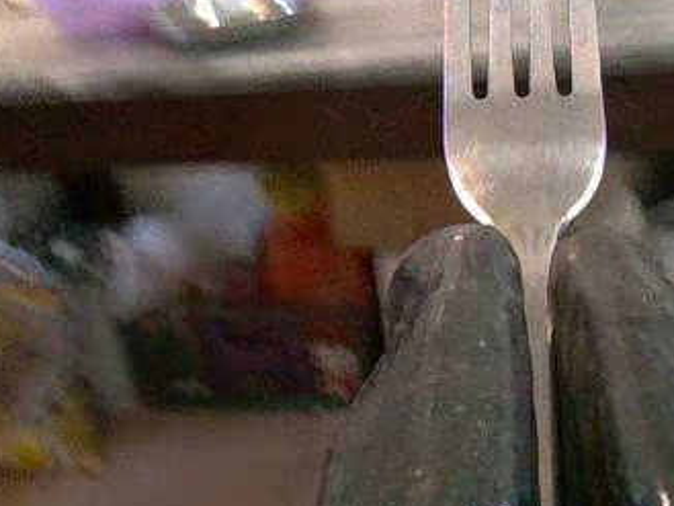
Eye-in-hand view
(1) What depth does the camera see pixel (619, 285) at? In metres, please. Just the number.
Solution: 0.076
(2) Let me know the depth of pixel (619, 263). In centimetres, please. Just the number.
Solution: 8.0
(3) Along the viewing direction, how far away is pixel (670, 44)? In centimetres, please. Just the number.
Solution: 55.4
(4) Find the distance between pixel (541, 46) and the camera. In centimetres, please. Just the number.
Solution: 12.1
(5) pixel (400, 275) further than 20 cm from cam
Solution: no
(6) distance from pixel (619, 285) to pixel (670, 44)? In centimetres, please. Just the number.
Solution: 54.4
